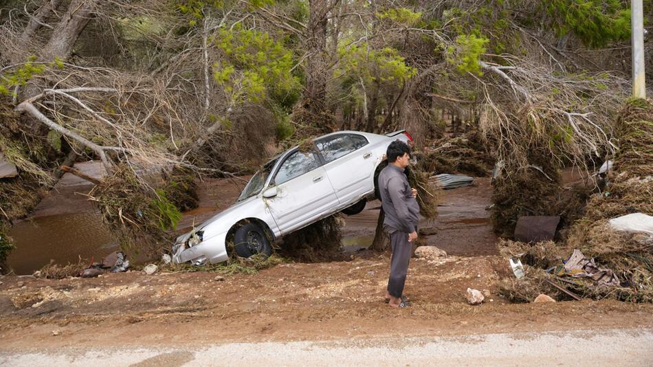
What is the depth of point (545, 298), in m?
6.293
